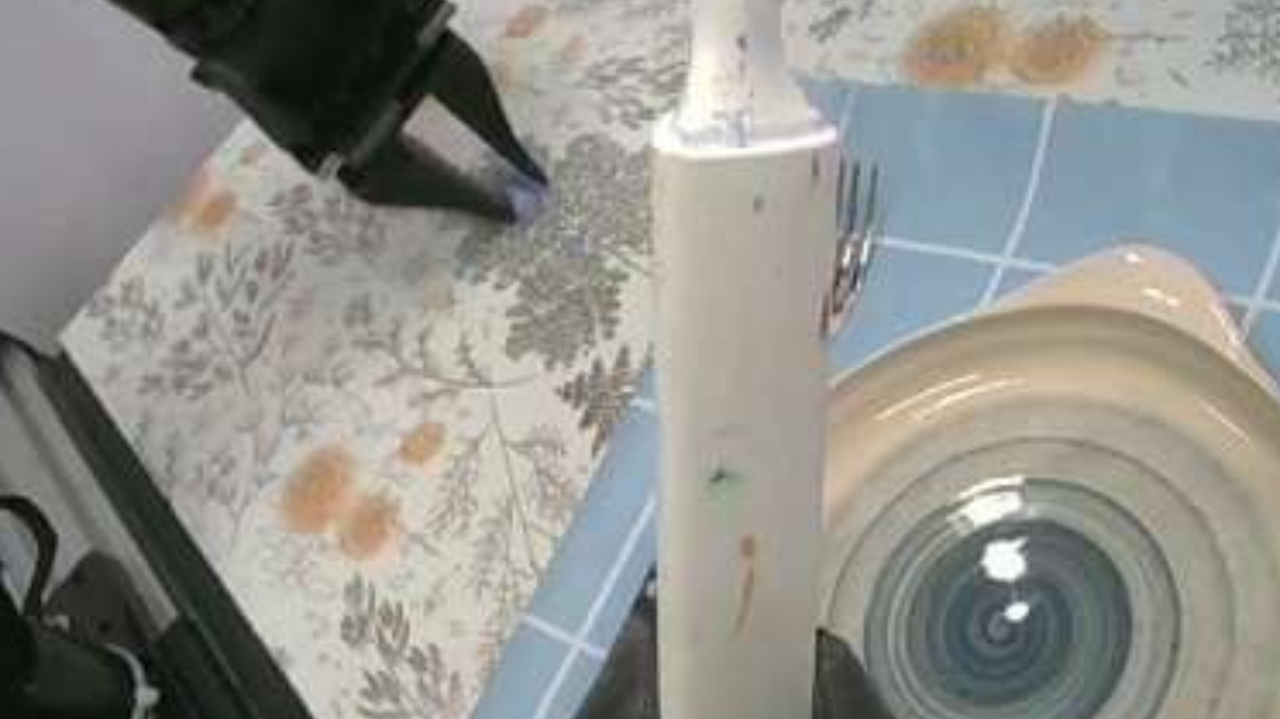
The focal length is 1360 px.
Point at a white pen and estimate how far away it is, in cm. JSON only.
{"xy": [741, 149], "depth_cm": 8.8}
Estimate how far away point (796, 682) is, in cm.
10.8
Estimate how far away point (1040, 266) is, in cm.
42.0
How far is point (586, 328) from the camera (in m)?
0.513
